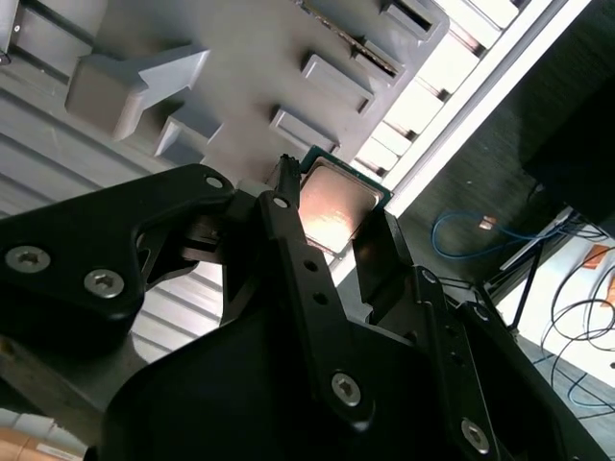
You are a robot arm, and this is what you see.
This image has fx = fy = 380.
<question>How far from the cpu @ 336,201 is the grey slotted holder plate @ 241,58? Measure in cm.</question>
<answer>19.1 centimeters</answer>
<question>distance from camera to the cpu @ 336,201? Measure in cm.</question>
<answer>15.2 centimeters</answer>
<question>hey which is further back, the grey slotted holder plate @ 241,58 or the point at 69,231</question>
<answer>the grey slotted holder plate @ 241,58</answer>
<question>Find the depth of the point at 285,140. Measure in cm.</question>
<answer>31.9 centimeters</answer>
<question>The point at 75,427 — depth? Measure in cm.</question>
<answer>6.5 centimeters</answer>
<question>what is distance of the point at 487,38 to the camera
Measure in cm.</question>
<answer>28.4 centimeters</answer>
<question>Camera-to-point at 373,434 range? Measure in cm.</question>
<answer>6.5 centimeters</answer>
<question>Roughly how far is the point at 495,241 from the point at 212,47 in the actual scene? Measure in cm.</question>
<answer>133.0 centimeters</answer>
